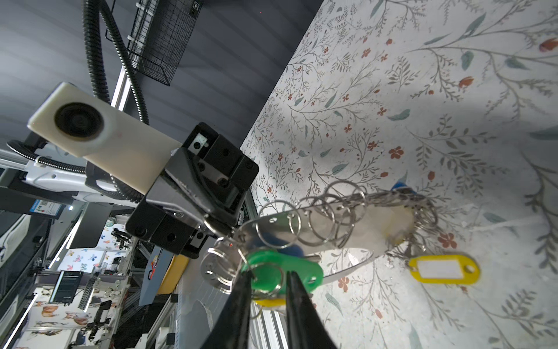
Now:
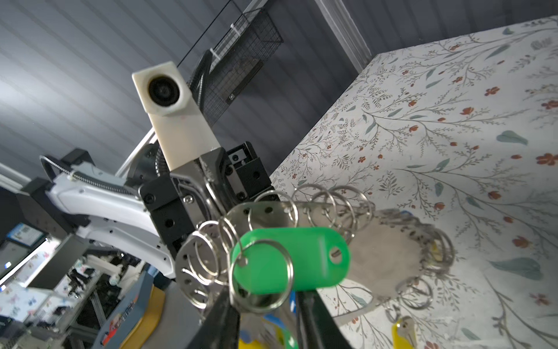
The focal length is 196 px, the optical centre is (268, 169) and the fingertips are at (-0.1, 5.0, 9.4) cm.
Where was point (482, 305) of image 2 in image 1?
[514, 185]
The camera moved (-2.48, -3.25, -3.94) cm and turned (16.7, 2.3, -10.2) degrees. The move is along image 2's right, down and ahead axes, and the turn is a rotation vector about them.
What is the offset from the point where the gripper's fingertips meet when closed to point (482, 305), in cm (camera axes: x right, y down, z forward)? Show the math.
Same point in image 1: (514, 185)
Lens distortion: small
Corrected for the turn = (514, 185) rotated by (-16.7, -2.3, 10.2) degrees = (506, 290)
Shift in x = 506 − 482 = 24 px
Pixels from centre = 506 − 268 = 238 px
Depth = (focal length × move right − pixels from centre × move ahead) / shift = (196 × (-2.48) − 238 × (-3.94)) / 24 = (-486.08 − (-937.72)) / 24 = 451.64 / 24 = 18.8 cm
Right of the camera ≈ 20.6 cm
Down from the camera ≈ 12.2 cm
Offset = (right, down, depth) − fingertips = (20.6, 12.2, 18.8) − (-0.1, 5.0, 9.4) = (20.7, 7.2, 9.4) cm
Between the fingers? no
